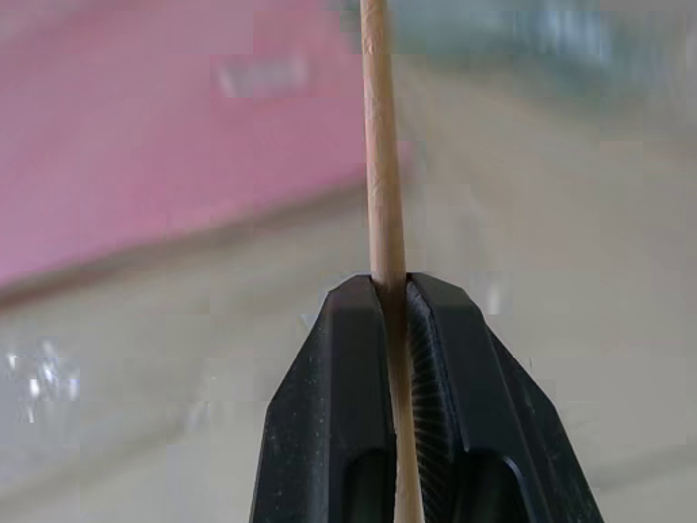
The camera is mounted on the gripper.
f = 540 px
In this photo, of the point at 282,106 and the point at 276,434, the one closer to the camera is the point at 276,434.
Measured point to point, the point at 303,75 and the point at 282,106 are 3 cm apart.
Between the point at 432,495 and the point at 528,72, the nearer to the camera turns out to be the point at 432,495.
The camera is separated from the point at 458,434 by 6 cm.
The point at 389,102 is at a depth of 10 cm.
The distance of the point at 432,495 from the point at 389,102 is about 7 cm.
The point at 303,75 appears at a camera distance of 30 cm.
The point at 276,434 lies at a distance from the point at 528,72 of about 29 cm.
